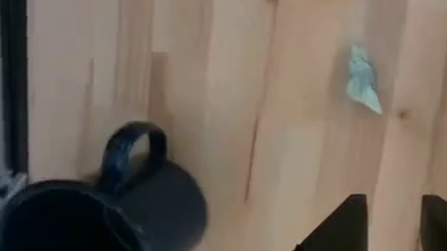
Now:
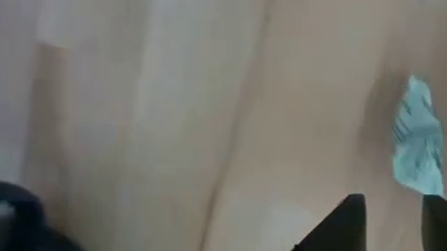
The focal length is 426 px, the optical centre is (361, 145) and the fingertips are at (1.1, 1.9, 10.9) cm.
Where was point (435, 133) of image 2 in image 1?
[369, 72]
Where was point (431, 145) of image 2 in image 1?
[368, 79]
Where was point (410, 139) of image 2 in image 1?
[356, 77]
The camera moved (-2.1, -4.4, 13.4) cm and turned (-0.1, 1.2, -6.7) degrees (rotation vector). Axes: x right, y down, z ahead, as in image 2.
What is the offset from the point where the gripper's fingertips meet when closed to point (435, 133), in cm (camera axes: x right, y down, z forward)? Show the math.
Match in image 1: (369, 72)
Lens distortion: small
Without the rotation = (369, 72) rotated by (0.1, -1.2, 6.7) degrees = (369, 72)
Disparity in x = 369 - 435 = -66 px
Pixels from centre = 369 - 361 = 8 px
Depth = (focal length * move right - pixels from centre * move ahead) / disparity = (426 * (-2.1) - 8 * 13.4) / (-66) = (-894.6 - 107.2) / (-66) = -1001.8 / (-66) = 15.2 cm
Right of the camera = (x - centre x) * depth / focal length = (435 - 361) * 15.2 / 426 = 2.6 cm
Down from the camera = (y - centre y) * depth / focal length = (133 - 145) * 15.2 / 426 = -0.4 cm
From the fingertips = (right, down, depth) - fingertips = (2.6, -0.4, 15.2) - (1.1, 1.9, 10.9) = (1.5, -2.3, 4.3) cm
Would closing now pinch that exact spot? no
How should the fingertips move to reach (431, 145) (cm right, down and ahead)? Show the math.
Match in image 1: (368, 79)
Lens distortion: small
Without the rotation = (368, 79) rotated by (0.1, -1.2, 6.7) degrees = (367, 79)
Disparity in y = 79 - 145 = -66 px
Pixels from centre = 79 - 145 = -66 px
Depth = (focal length * move down - pixels from centre * move ahead) / disparity = (426 * (-4.4) - (-66) * 13.4) / (-66) = (-1874.4 - (-884.4)) / (-66) = -990 / (-66) = 15.0 cm
Right of the camera = (x - centre x) * depth / focal length = (431 - 361) * 15.0 / 426 = 2.5 cm
Down from the camera = (y - centre y) * depth / focal length = (145 - 145) * 15.0 / 426 = 0.0 cm
From the fingertips = (right, down, depth) - fingertips = (2.5, 0.0, 15.0) - (1.1, 1.9, 10.9) = (1.4, -1.9, 4.1) cm
Would closing now pinch that exact spot? no
